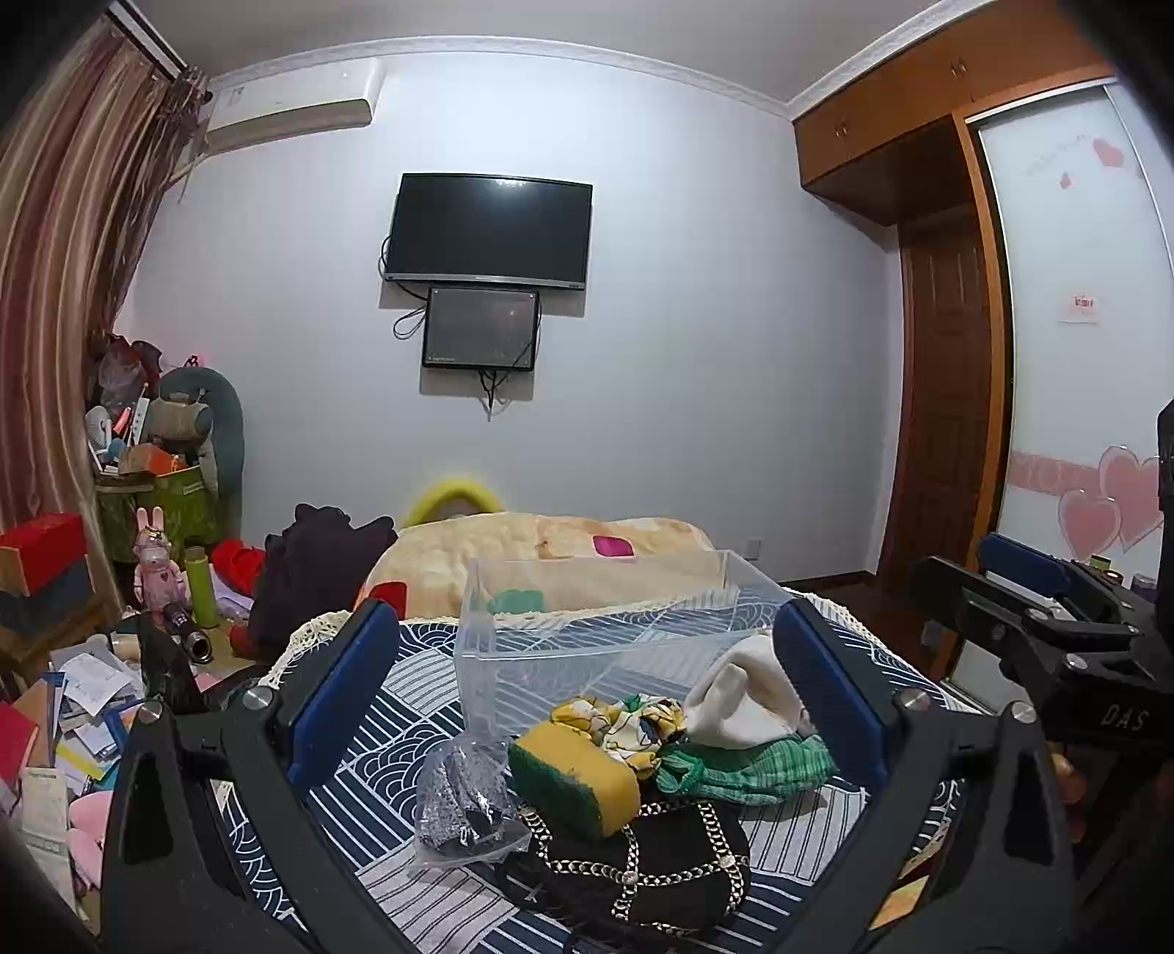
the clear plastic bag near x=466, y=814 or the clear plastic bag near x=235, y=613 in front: The clear plastic bag near x=466, y=814
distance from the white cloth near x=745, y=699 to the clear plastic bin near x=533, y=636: 225 mm
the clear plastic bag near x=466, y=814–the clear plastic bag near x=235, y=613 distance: 943 mm
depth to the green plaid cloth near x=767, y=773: 196 mm
